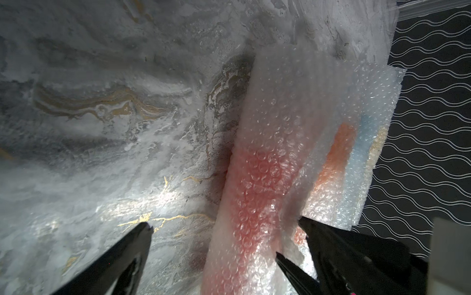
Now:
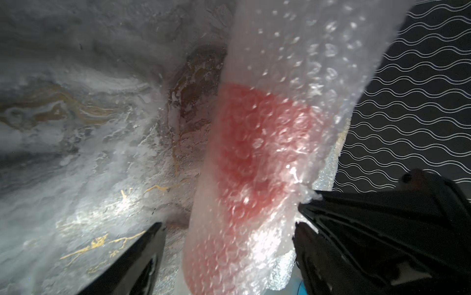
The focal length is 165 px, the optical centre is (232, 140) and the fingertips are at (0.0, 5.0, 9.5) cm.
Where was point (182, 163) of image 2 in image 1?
[213, 159]
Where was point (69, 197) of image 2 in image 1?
[128, 176]
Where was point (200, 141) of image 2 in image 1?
[229, 141]
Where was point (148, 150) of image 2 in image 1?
[187, 145]
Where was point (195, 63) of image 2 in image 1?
[229, 71]
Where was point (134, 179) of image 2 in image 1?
[174, 168]
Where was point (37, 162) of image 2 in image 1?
[110, 146]
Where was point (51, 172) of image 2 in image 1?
[118, 155]
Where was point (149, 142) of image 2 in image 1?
[188, 137]
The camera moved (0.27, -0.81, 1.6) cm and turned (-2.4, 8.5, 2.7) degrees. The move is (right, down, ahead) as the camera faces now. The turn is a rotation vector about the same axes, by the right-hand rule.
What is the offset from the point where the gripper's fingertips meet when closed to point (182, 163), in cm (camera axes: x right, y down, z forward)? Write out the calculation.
Match in image 1: (213, 159)
Lens distortion: small, but non-square pixels can throw off triangulation
Depth ≈ 17.0 cm
Right of the camera ≈ -5.2 cm
Down from the camera ≈ 2.1 cm
From the fingertips = (right, down, depth) - fingertips = (-5.2, 2.1, 17.0) - (0.0, 5.0, 9.5) = (-5.2, -2.9, 7.5) cm
Would closing now pinch that exact spot? no
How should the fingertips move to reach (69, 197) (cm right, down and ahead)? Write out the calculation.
Match in image 1: (128, 176)
Lens distortion: small
Without the rotation = (128, 176) rotated by (2.4, -8.5, -2.7) degrees = (93, 178)
Disparity in x = 93 - 69 = 24 px
Pixels from centre = 93 - 232 = -139 px
Depth = (focal length × move right - pixels from centre × move ahead) / disparity = (165 × 0.27 - (-139) × 1.6) / 24 = (44.55 - (-222.4)) / 24 = 266.95 / 24 = 11.1 cm
Right of the camera ≈ -11.0 cm
Down from the camera ≈ 3.6 cm
From the fingertips = (right, down, depth) - fingertips = (-11.0, 3.6, 11.1) - (0.0, 5.0, 9.5) = (-11.0, -1.4, 1.6) cm
Would closing now pinch that exact spot? no
